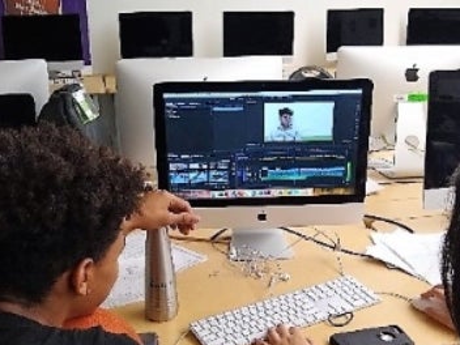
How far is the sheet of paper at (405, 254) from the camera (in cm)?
172.9
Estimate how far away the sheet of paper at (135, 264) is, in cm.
166.8
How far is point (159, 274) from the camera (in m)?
1.417
